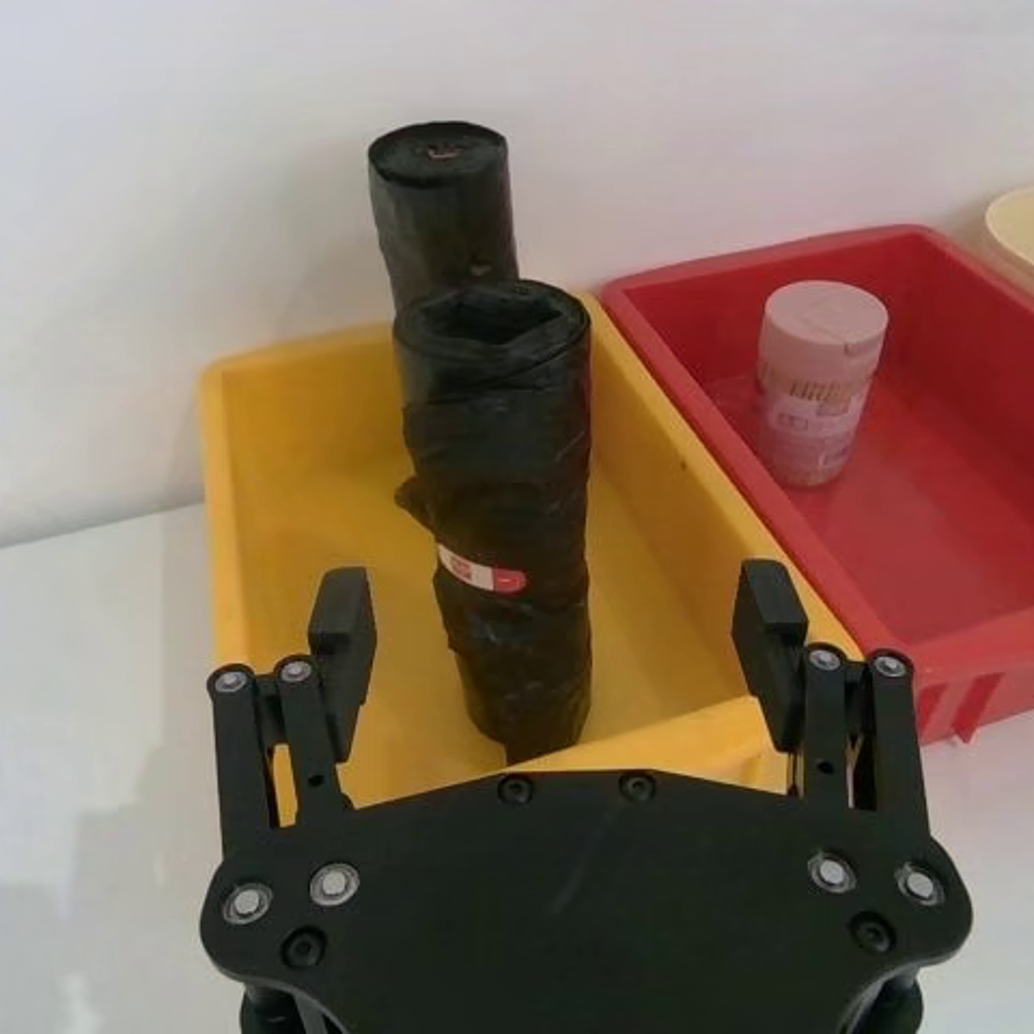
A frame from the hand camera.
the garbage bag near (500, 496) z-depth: 22 centimetres
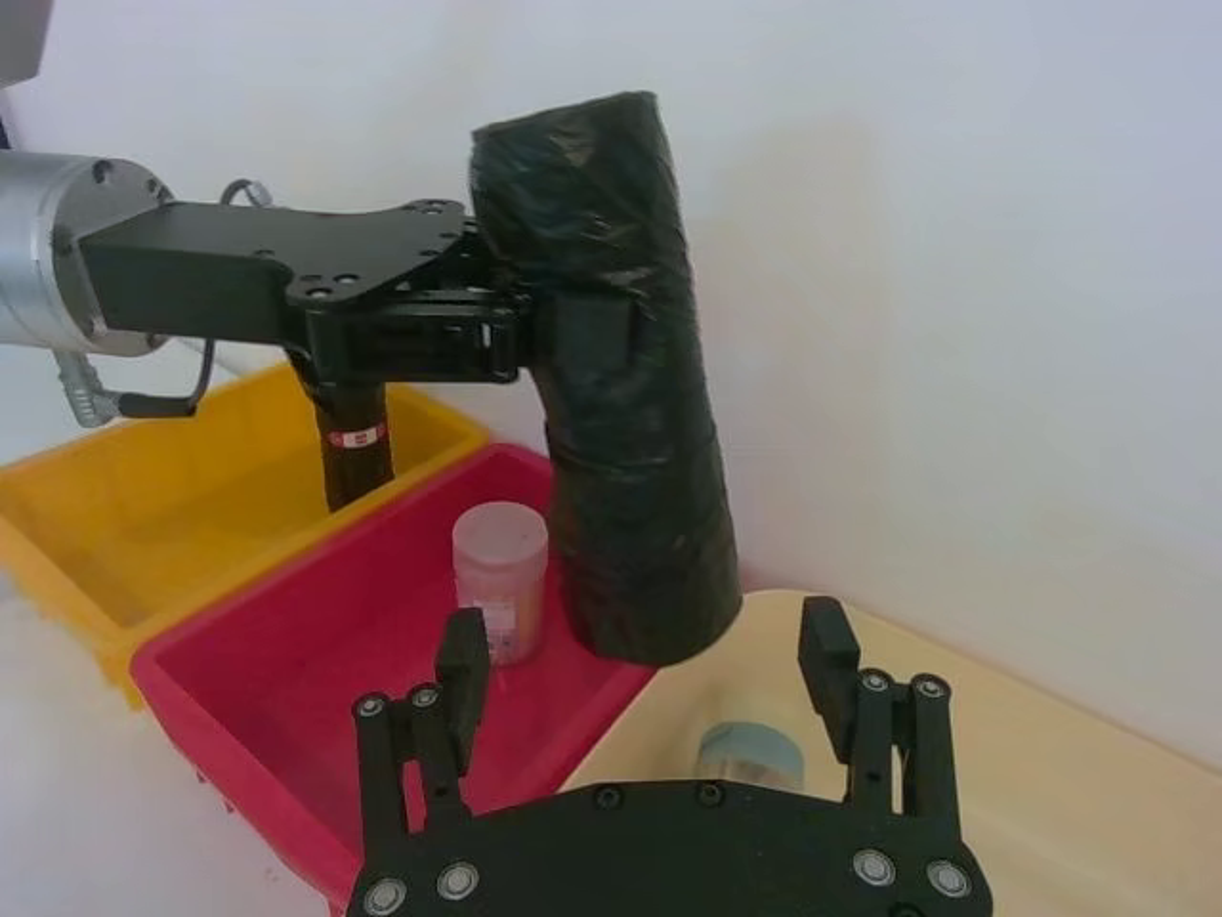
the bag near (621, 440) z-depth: 19 centimetres
